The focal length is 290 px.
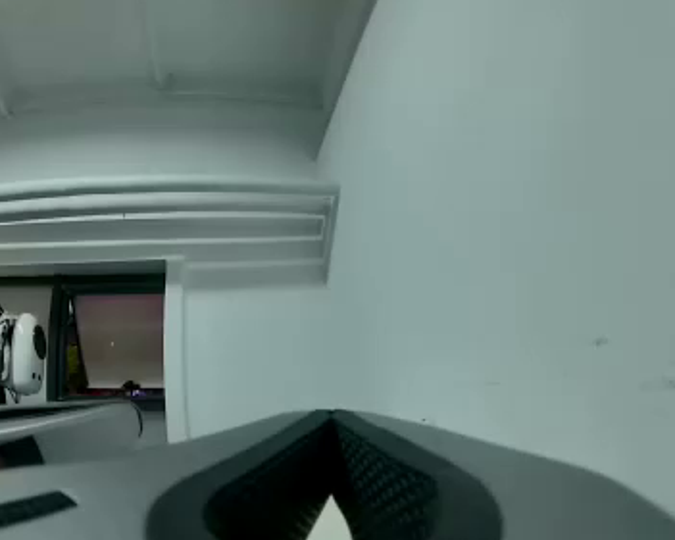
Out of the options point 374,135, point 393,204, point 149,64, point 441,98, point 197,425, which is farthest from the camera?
point 149,64

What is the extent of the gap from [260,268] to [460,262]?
136.9 centimetres

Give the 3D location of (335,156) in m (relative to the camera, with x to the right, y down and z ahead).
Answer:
(-0.011, -0.692, 1.690)

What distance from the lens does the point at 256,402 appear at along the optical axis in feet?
4.912

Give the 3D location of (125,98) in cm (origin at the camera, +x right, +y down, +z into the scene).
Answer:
(-162.8, -131.9, 173.1)

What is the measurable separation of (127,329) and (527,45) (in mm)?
2297

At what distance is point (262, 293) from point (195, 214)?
620 mm

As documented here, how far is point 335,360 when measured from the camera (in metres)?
1.705

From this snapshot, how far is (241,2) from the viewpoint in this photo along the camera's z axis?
4.874 ft

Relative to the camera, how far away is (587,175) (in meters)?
0.391

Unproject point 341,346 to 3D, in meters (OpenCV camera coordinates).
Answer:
(0.022, 0.435, 1.603)

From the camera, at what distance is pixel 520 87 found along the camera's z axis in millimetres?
499

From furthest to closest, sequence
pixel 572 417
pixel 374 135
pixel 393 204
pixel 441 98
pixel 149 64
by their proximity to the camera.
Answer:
pixel 149 64, pixel 374 135, pixel 393 204, pixel 441 98, pixel 572 417

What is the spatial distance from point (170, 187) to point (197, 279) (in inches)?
23.53

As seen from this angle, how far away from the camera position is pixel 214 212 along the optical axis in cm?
154.8

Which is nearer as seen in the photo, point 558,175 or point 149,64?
point 558,175

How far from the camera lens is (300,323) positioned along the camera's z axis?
179.2 centimetres

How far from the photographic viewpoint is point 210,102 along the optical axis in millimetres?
1975

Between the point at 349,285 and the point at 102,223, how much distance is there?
1.484 metres

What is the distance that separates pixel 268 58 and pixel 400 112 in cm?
163.2

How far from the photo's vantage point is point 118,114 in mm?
1681

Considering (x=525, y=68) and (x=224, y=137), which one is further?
(x=224, y=137)

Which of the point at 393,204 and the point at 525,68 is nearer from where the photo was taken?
the point at 525,68
